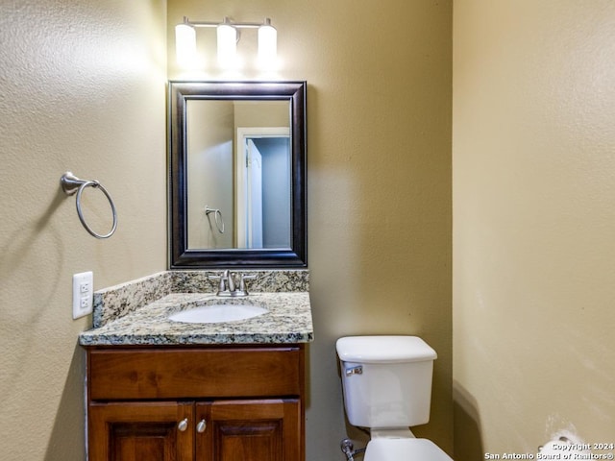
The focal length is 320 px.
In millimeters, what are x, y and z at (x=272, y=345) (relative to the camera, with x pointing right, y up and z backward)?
(-103, -336, -926)

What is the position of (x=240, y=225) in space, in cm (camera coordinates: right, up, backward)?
(-32, 2, -149)

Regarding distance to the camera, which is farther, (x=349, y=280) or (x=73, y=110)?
(x=349, y=280)

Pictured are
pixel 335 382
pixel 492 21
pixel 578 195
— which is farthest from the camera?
pixel 335 382

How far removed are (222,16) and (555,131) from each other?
1433 mm

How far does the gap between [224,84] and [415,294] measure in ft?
4.34

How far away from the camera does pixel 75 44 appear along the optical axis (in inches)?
34.3

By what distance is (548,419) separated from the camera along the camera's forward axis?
91cm

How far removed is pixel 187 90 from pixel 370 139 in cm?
88

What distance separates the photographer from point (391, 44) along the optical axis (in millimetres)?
1477

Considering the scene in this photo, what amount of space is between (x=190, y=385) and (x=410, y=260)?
41.3 inches

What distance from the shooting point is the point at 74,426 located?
856 mm

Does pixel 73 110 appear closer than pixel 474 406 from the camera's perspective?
Yes

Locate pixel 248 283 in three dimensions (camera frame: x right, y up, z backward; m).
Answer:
(-0.27, -0.24, -1.44)

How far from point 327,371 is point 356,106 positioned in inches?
48.8

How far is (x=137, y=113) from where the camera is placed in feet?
3.99

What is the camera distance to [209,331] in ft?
2.99

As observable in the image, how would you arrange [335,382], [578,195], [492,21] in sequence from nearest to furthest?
[578,195] < [492,21] < [335,382]

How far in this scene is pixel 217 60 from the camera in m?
1.48

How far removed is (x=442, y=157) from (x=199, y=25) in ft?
4.16

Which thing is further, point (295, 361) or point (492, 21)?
point (492, 21)

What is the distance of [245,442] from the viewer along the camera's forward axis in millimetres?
895

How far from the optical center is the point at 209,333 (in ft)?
2.96
